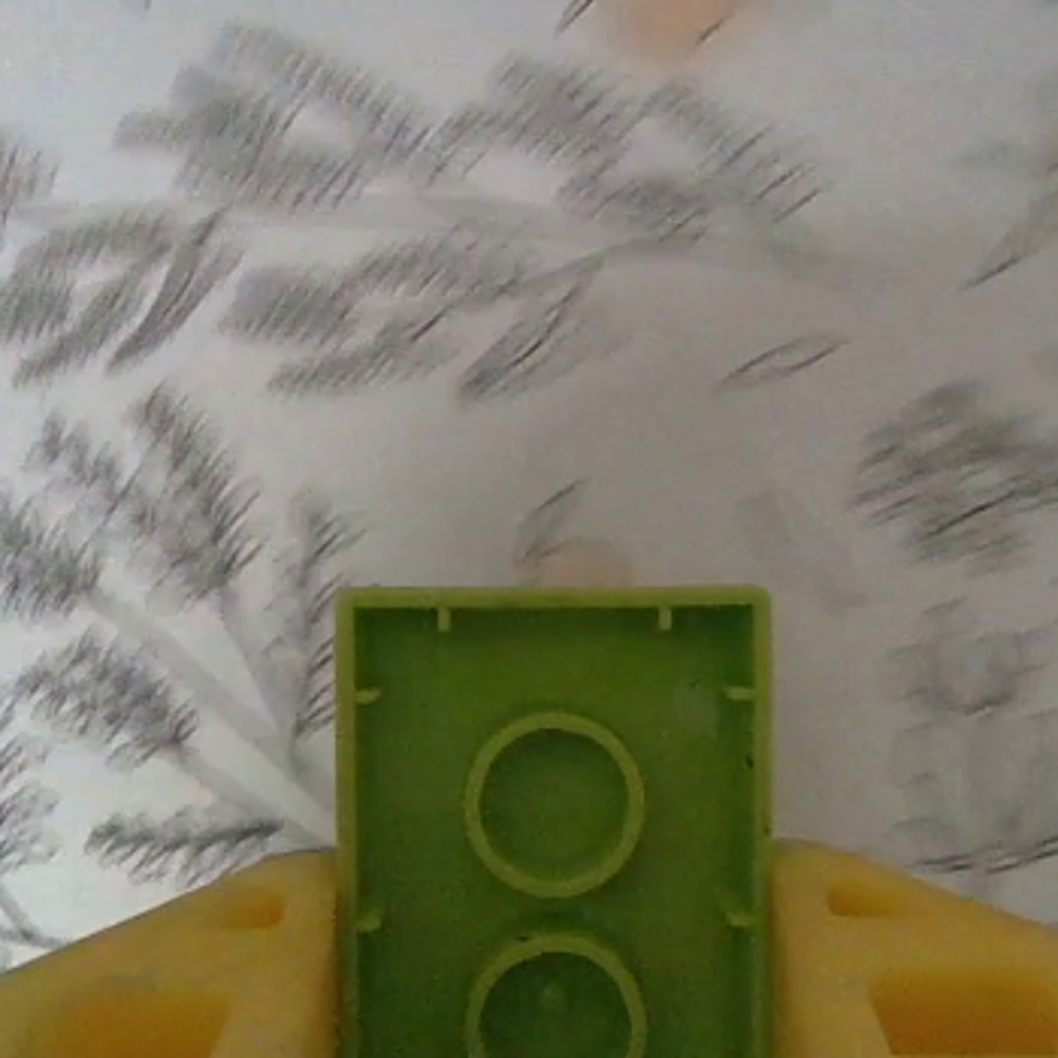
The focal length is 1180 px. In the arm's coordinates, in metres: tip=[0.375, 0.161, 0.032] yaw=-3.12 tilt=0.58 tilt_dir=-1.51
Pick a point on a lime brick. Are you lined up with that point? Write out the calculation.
Lime brick: at (554, 890)
Going straight down, the gripper lands at: (549, 914)
Error right in the picture ≈ 0.001 m
Error up in the picture ≈ 0.005 m
Picture right, in the arm's axes = (cos(yaw), sin(yaw)) = (cos(-3.12), sin(-3.12)) = (-1.000, -0.022)
Picture up, in the arm's axes = (-sin(yaw), cos(yaw)) = (0.022, -1.000)
Move = error right × picture right + error up × picture up = 0.001 × (-1.000, -0.022) + 0.005 × (0.022, -1.000) = (-0.001, -0.005) m
New position = tip + move = (0.375, 0.161) + (-0.001, -0.005) = (0.374, 0.156) m
Length of the move = √((-0.001)² + (-0.005)²) = 0.005 m
Lined up (within 0.02 m)? 0.005 < 0.02, so yes
